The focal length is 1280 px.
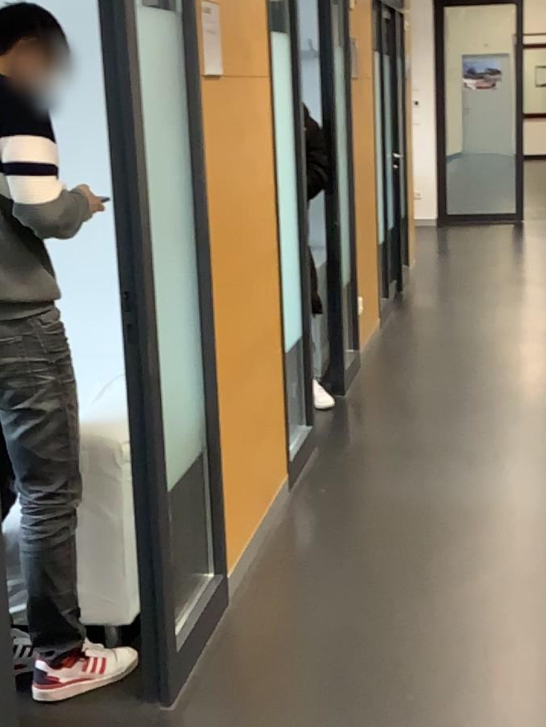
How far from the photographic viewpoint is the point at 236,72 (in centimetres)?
386

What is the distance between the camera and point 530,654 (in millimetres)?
3442

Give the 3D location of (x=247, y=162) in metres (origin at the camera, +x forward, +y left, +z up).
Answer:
(3.94, 0.08, 0.62)

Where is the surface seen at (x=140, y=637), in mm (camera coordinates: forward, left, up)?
(3452, 350, -726)

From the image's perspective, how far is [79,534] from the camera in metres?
3.42

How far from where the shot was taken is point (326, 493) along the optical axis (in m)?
4.90

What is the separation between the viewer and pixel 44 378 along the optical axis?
3166 millimetres

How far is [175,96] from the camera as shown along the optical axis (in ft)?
10.5

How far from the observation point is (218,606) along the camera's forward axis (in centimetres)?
385

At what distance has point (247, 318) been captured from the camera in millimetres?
3988

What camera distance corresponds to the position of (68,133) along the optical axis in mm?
3160
